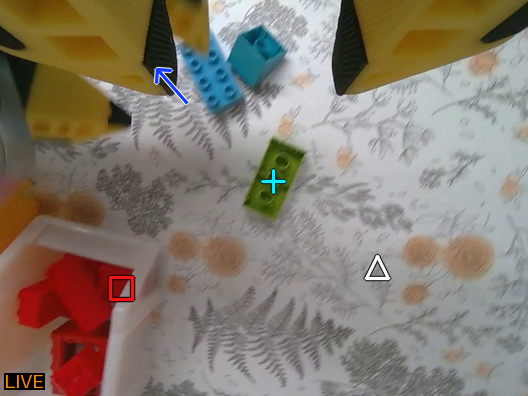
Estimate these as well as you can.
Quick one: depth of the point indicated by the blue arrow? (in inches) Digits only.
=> 3.1
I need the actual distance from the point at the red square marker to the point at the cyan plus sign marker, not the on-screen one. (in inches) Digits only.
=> 6.4
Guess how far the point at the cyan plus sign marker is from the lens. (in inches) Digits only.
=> 10.7
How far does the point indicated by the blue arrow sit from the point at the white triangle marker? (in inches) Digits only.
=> 10.4
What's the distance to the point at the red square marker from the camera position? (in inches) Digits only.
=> 11.1
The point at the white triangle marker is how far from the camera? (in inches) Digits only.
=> 11.3
